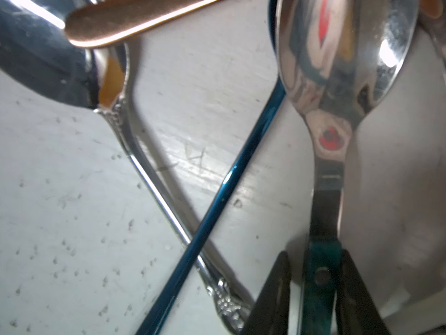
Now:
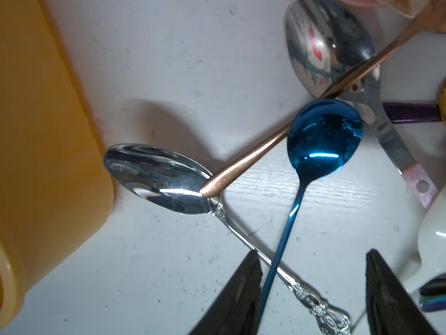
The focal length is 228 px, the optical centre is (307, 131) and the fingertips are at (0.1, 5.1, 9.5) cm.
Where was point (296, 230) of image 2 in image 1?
[240, 188]
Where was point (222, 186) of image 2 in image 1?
[119, 34]
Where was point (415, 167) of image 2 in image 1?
out of view
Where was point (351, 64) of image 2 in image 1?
out of view
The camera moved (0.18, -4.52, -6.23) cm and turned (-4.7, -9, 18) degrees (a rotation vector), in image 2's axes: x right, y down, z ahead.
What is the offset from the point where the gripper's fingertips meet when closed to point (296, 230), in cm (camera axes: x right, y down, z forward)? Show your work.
Match in image 1: (240, 188)
Lens distortion: small, but non-square pixels can throw off triangulation
Estimated depth ≈ 15.6 cm
Right of the camera ≈ -0.8 cm
Down from the camera ≈ 6.3 cm
From the fingertips = (right, down, depth) - fingertips = (-0.8, 6.3, 15.6) - (0.1, 5.1, 9.5) = (-0.9, 1.2, 6.1) cm
Between the fingers? no
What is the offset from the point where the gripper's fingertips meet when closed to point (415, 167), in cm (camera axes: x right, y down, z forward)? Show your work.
Match in image 1: out of view, so can't triangulate
Estimated depth ≈ 12.4 cm
Right of the camera ≈ 5.9 cm
Down from the camera ≈ 1.8 cm
From the fingertips = (right, down, depth) - fingertips = (5.9, 1.8, 12.4) - (0.1, 5.1, 9.5) = (5.8, -3.3, 2.9) cm
Between the fingers? no
